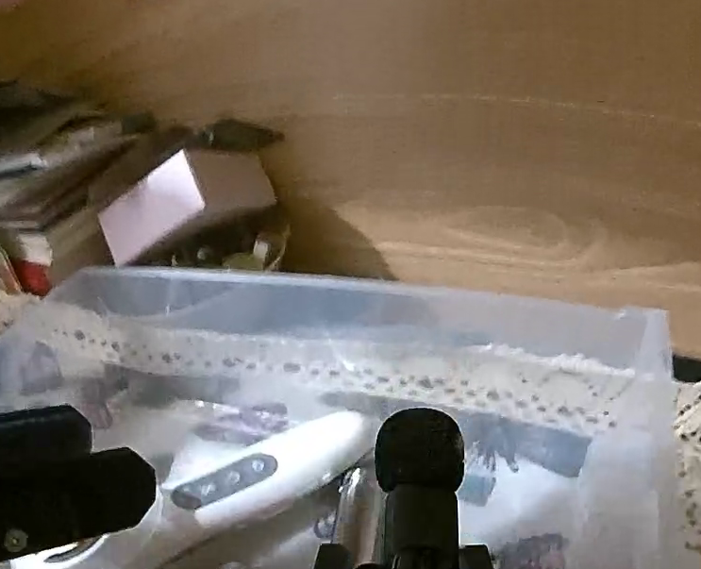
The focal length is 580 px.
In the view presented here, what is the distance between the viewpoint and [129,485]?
0.120 meters

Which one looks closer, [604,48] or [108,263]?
[604,48]

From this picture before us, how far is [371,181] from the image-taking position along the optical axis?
317mm

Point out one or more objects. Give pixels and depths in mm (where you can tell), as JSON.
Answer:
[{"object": "small black microphone", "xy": [416, 513], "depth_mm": 107}, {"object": "clear plastic bin", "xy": [650, 382]}]

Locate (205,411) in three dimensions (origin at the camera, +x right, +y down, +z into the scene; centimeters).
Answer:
(-7.0, 5.9, 26.9)

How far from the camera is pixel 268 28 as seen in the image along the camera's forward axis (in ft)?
0.970

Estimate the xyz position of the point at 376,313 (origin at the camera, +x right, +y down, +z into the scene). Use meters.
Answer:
(0.010, 0.011, 0.222)

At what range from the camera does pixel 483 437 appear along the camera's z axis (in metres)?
0.229

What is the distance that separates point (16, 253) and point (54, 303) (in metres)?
0.076

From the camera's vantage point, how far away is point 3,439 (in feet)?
0.399

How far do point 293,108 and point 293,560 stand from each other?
0.232 metres

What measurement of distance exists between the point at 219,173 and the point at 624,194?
202 mm

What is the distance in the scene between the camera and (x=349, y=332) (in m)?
0.246

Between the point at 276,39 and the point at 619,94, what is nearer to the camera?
the point at 619,94

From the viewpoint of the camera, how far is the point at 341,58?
28.9 cm

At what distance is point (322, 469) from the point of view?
20.5 centimetres

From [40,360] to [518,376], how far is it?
218mm

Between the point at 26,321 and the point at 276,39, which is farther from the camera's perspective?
the point at 276,39
